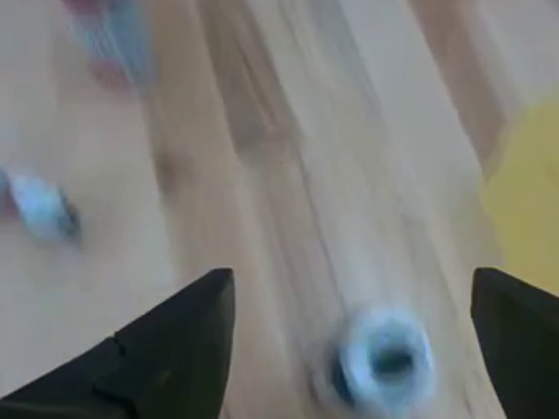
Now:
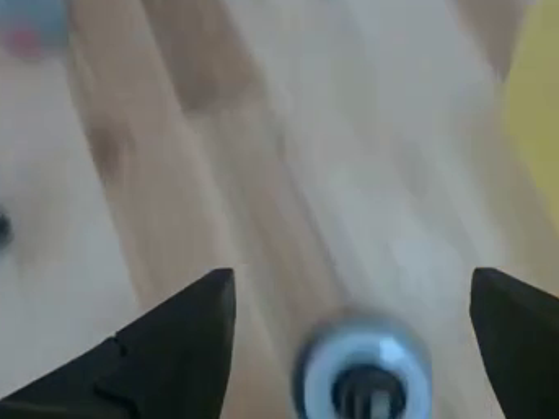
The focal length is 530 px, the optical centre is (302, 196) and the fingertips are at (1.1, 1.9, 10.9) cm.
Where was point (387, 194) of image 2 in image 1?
[385, 233]
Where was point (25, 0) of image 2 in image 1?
[129, 50]
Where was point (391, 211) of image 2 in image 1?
[388, 246]
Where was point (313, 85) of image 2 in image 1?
[338, 143]
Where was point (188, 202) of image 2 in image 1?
[229, 220]
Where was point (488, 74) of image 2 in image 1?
[472, 157]
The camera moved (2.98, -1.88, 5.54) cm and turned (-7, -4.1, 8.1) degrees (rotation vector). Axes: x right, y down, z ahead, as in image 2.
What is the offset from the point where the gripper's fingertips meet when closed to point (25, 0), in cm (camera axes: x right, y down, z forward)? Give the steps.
Same point in image 1: (129, 50)
Lens distortion: small
With the camera's turn undone = (129, 50) rotated by (7, 4.1, -8.1) degrees = (141, 6)
Disparity in x = 141 - 25 = 116 px
Pixels from centre = 141 - 302 = -161 px
Depth = (focal length * move right - pixels from centre * move ahead) / disparity = (530 * 2.98 - (-161) * 5.54) / 116 = (1579.4 - (-891.94)) / 116 = 2471.34 / 116 = 21.3 cm
Right of the camera ~ -11.3 cm
Down from the camera ~ -7.9 cm
Offset = (right, down, depth) - fingertips = (-11.3, -7.9, 21.3) - (1.1, 1.9, 10.9) = (-12.4, -9.8, 10.4) cm
Between the fingers? no
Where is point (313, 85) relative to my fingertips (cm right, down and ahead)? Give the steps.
Same point in image 1: (338, 143)
Lens distortion: small
With the camera's turn undone = (338, 143) rotated by (7, 4.1, -8.1) degrees = (365, 69)
Disparity in x = 365 - 313 = 52 px
Pixels from centre = 365 - 302 = 63 px
Depth = (focal length * move right - pixels from centre * move ahead) / disparity = (530 * 2.98 - 63 * 5.54) / 52 = (1579.4 - 349.02) / 52 = 1230.38 / 52 = 23.7 cm
Right of the camera = (x - centre x) * depth / focal length = (313 - 302) * 23.7 / 530 = 0.5 cm
Down from the camera = (y - centre y) * depth / focal length = (85 - 196) * 23.7 / 530 = -5.0 cm
Offset = (right, down, depth) - fingertips = (0.5, -5.0, 23.7) - (1.1, 1.9, 10.9) = (-0.6, -6.9, 12.8) cm
Between the fingers? no
